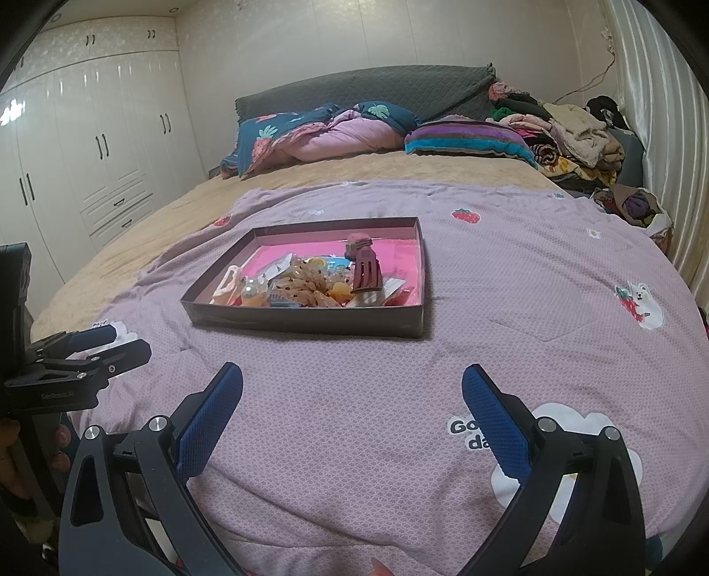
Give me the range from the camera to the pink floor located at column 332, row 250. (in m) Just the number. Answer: 0.436
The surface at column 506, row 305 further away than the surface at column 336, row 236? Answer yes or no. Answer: No
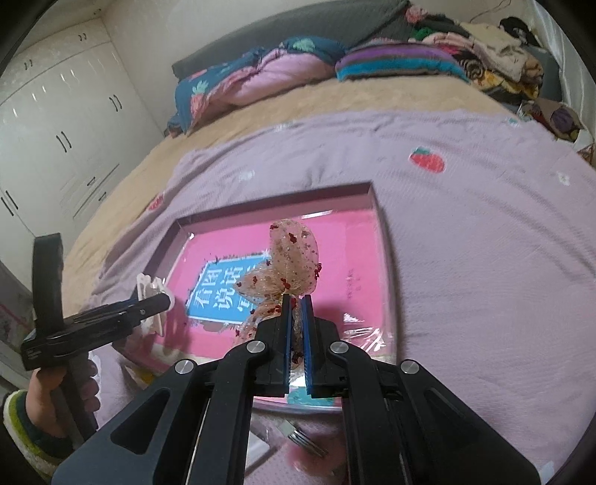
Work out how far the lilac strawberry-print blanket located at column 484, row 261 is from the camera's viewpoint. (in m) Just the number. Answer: 0.165
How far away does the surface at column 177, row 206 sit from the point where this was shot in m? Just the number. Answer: 0.421
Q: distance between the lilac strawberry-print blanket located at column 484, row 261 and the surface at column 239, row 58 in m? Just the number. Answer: 1.416
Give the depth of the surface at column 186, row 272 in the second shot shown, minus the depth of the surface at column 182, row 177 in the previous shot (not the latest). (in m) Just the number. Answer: -1.934
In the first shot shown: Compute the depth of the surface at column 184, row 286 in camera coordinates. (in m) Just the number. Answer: 0.418
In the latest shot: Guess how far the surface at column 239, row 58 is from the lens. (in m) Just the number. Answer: 0.943
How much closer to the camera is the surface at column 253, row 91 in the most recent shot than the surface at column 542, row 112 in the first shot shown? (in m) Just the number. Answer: 0.196
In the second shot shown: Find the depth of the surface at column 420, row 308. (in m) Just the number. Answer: 0.168
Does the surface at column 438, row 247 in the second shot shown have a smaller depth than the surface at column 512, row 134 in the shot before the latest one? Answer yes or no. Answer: Yes
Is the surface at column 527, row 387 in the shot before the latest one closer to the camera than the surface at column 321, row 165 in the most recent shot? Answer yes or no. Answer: Yes
